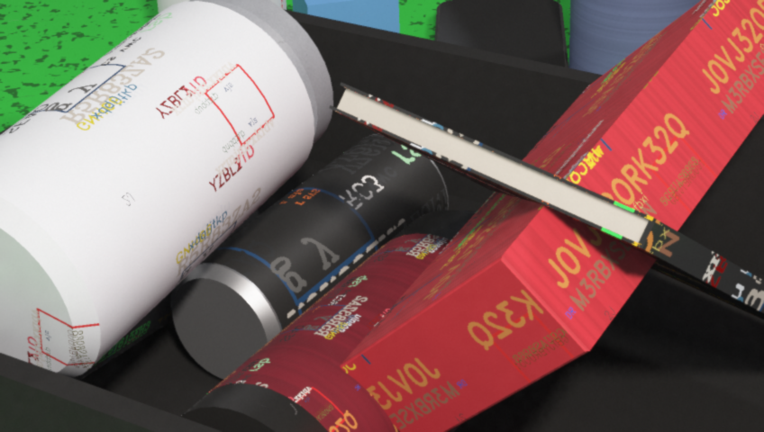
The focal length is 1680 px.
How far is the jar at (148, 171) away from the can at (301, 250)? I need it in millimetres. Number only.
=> 105
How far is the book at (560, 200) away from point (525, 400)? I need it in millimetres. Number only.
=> 164
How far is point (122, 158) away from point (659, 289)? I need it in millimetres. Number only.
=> 258
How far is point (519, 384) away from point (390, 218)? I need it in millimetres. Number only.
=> 193
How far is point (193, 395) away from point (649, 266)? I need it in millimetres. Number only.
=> 215
